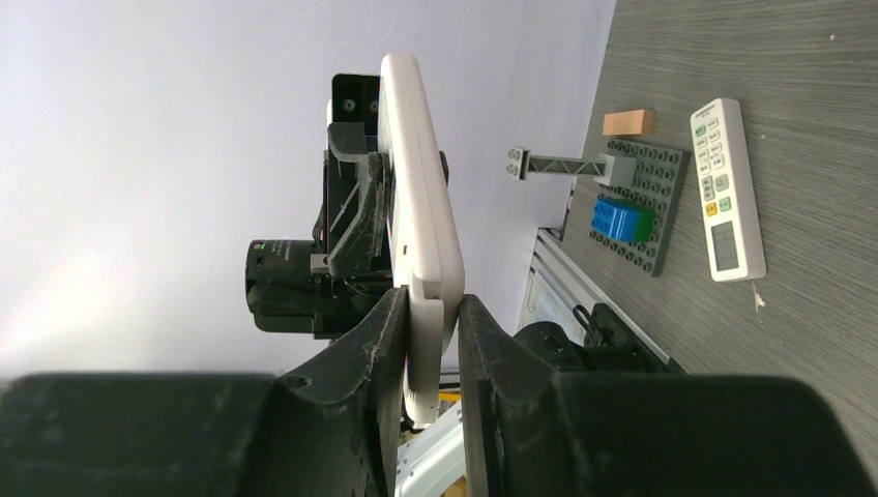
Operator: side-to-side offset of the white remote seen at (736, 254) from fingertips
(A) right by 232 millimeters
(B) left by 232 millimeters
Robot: (A) right by 232 millimeters
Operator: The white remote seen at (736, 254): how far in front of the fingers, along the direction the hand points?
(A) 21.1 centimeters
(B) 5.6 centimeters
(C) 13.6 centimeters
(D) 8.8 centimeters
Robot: (C) 13.6 centimeters
